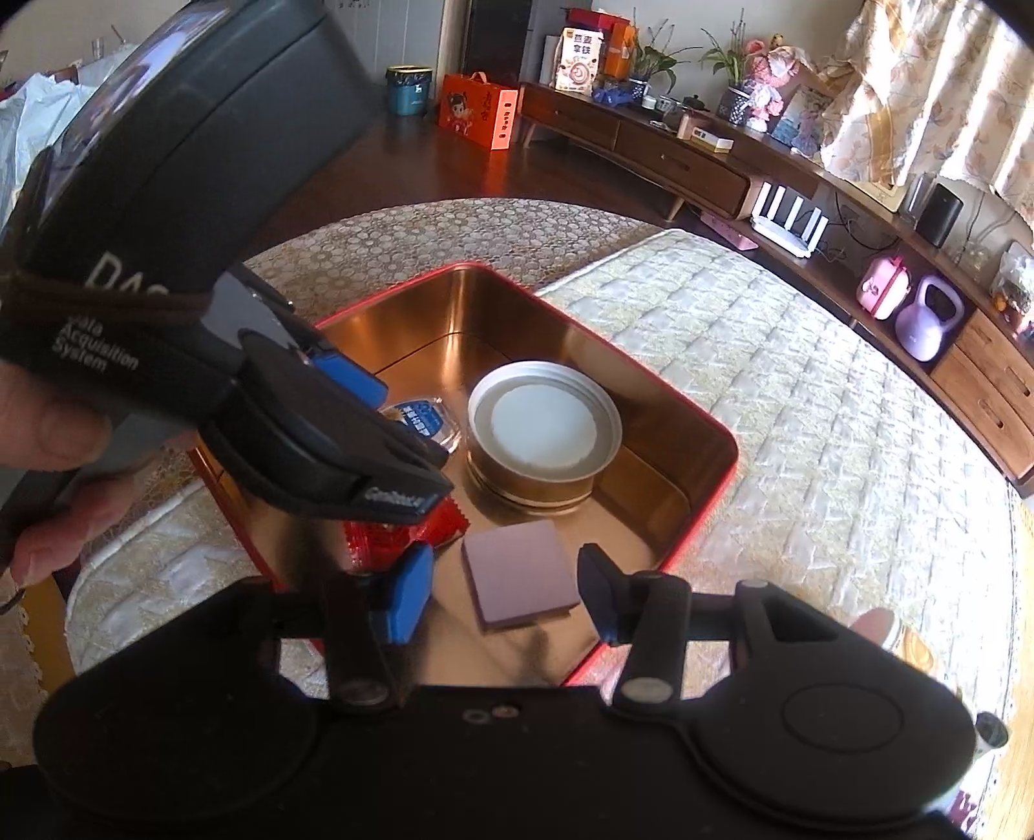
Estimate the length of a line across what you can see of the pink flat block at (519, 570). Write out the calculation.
Physical size: about 4.4 cm
Edge pixels: (510, 525), (530, 625)
Size in the image = sqrt((530 - 510)^2 + (625 - 525)^2) = 102 px
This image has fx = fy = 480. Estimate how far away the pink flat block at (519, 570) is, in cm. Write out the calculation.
Distance = focal length * physical size / size in the image = 480 * 4.4 / 102 = 20.7 cm
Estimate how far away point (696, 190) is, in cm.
144.2
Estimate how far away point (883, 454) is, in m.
0.304
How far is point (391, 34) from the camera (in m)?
2.143
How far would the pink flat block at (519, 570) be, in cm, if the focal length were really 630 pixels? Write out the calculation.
Distance = focal length * physical size / size in the image = 630 * 4.4 / 102 = 27.2 cm
